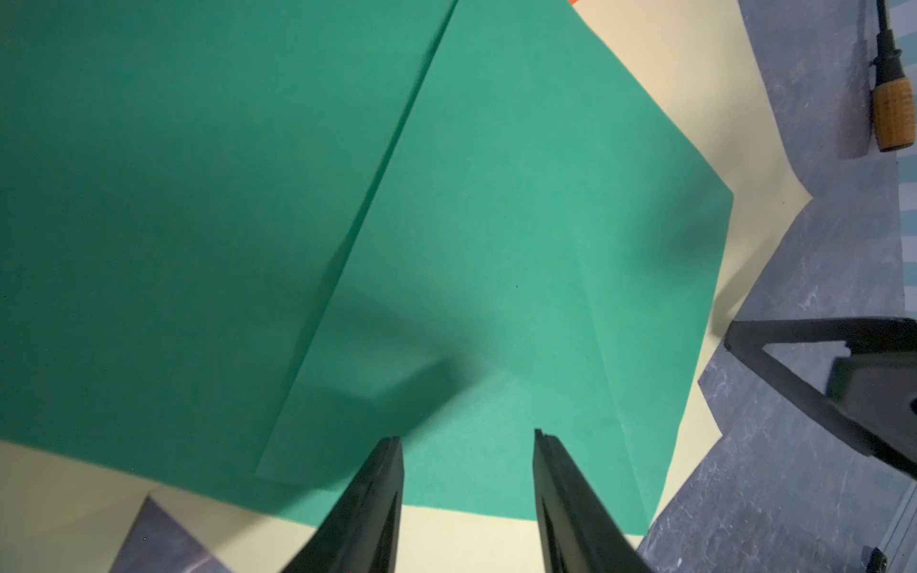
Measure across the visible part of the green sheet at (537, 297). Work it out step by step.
Physical size ~ 19.5 cm
Edges: (448, 508), (632, 77)
Size in the image = sqrt((632 - 448)**2 + (508 - 77)**2) = 469 px
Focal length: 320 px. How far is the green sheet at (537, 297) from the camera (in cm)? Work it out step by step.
Depth = focal length * physical size / size in the image = 320 * 19.5 / 469 = 13.3 cm
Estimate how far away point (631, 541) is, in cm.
16.6
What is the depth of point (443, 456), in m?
0.119
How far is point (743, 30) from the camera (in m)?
0.196
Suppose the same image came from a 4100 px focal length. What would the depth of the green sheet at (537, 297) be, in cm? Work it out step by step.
Depth = focal length * physical size / size in the image = 4100 * 19.5 / 469 = 170.5 cm
